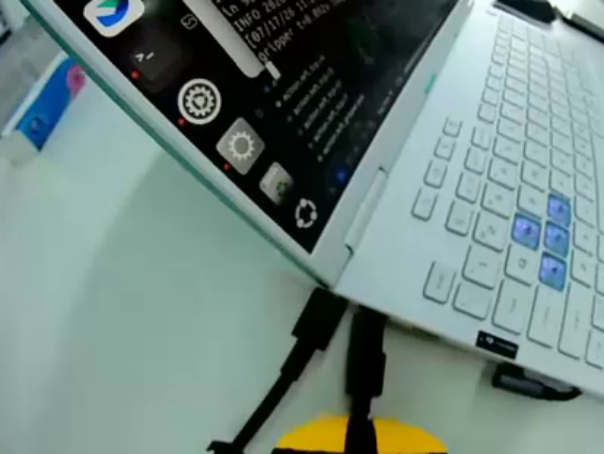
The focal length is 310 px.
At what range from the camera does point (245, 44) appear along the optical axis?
0.076m

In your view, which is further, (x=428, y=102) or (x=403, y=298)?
(x=428, y=102)

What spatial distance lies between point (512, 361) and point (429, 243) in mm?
61

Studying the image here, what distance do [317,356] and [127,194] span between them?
0.168 m

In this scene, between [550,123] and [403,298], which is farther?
[550,123]

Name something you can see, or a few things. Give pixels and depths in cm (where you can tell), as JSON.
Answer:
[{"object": "black plug", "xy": [320, 320], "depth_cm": 11.4}, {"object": "network cable connector", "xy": [364, 354]}, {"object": "open laptop", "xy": [550, 234], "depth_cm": 11.3}]

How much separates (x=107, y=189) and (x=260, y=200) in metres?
0.184

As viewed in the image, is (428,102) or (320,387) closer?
(320,387)

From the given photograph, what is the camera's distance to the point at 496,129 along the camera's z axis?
0.146 m

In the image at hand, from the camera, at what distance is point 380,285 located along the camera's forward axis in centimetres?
11.6

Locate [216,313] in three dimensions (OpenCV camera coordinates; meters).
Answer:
(-0.043, 0.040, 0.144)

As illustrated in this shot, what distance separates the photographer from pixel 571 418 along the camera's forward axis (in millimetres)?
87

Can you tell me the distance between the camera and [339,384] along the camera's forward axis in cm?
12.0

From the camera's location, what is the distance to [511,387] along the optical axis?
3.53 inches

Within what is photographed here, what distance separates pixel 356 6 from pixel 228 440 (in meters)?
0.198

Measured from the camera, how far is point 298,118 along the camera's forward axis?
3.69 inches

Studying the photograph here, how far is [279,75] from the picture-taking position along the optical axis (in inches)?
3.39

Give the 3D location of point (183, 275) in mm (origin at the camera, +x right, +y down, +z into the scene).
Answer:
(-65, 24, 156)
